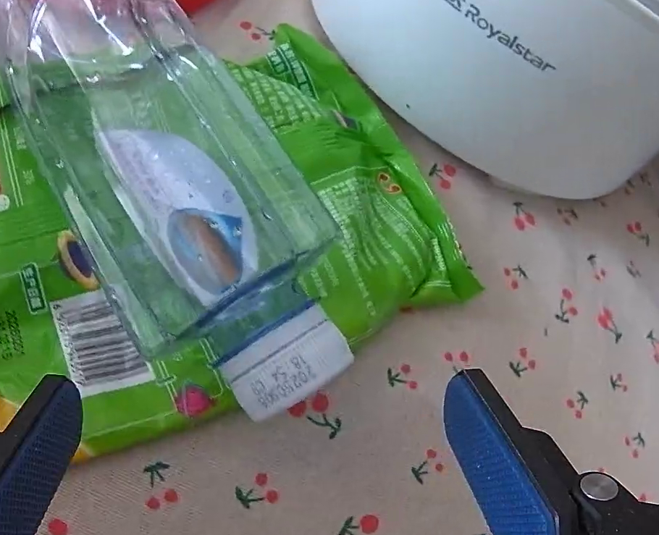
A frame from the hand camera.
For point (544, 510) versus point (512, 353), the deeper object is point (512, 353).
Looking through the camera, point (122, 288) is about 4.6 inches away.
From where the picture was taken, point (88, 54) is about 4.8 inches away.
